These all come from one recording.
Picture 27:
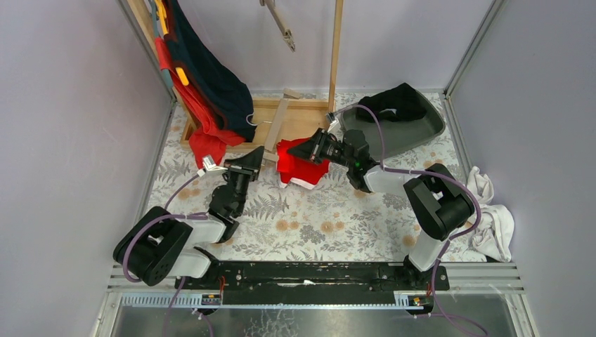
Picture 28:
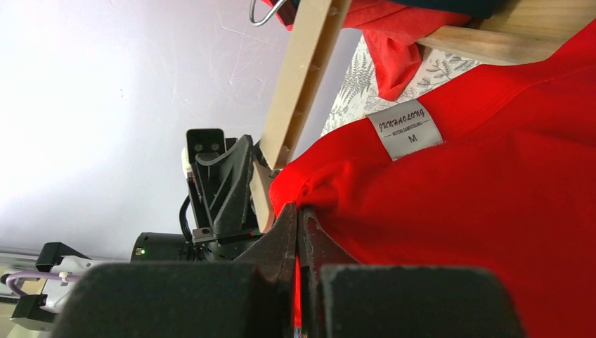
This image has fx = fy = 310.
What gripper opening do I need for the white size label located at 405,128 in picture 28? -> 3.0 cm.
